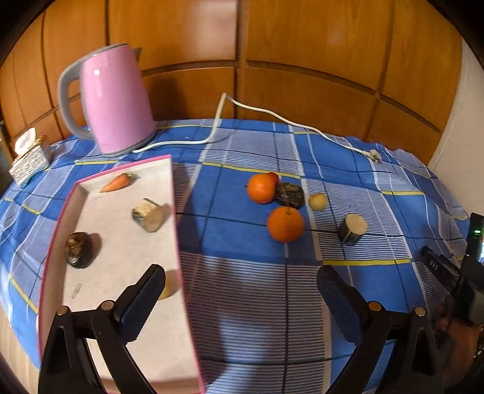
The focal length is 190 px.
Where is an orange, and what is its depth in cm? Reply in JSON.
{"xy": [284, 222], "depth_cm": 19.3}
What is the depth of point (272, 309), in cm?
15.5
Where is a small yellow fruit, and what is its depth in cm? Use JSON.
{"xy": [318, 201], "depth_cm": 23.7}
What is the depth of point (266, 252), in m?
0.20
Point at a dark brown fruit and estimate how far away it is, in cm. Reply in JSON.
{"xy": [83, 246], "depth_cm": 15.7}
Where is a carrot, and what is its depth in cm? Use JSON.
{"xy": [121, 181], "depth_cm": 24.5}
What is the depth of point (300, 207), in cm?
25.0
